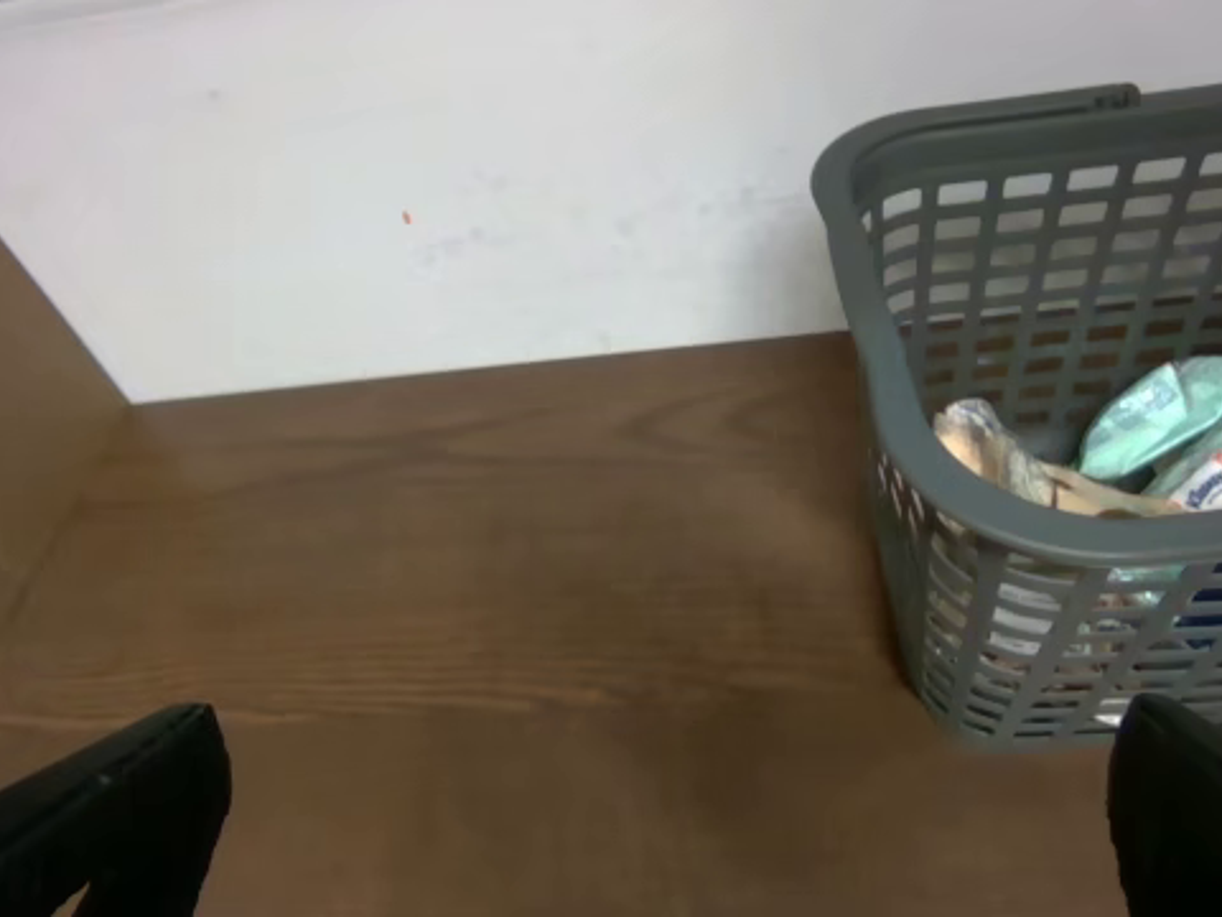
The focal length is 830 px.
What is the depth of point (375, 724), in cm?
56.1
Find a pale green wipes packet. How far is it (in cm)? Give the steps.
Location: (1167, 408)
Endpoints: (1141, 378), (1183, 442)
Size in pixels = √((1183 − 1141)² + (442 − 378)²) = 77 px
True size ≈ 4.7 cm
Distance from the camera = focal length × true size / size in pixels = 830 × 4.7 / 77 = 50.7 cm
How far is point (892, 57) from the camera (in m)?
0.57
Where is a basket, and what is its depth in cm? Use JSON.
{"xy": [1065, 227], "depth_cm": 48.1}
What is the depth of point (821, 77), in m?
0.58
